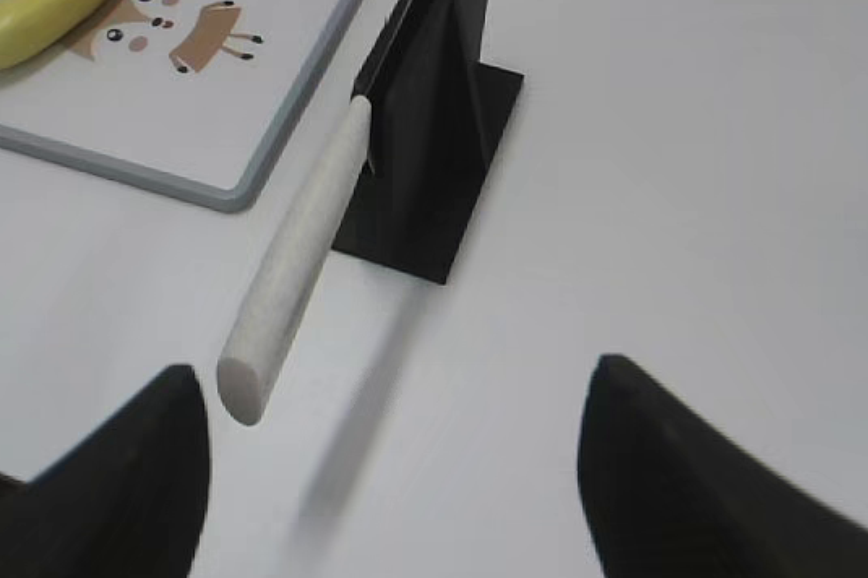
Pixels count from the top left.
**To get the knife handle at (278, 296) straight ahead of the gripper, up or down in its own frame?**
down

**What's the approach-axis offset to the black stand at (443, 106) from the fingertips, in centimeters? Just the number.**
29

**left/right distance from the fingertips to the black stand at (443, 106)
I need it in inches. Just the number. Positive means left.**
-1

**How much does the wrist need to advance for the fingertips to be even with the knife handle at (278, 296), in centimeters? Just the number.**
13

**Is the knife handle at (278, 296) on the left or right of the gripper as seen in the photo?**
left

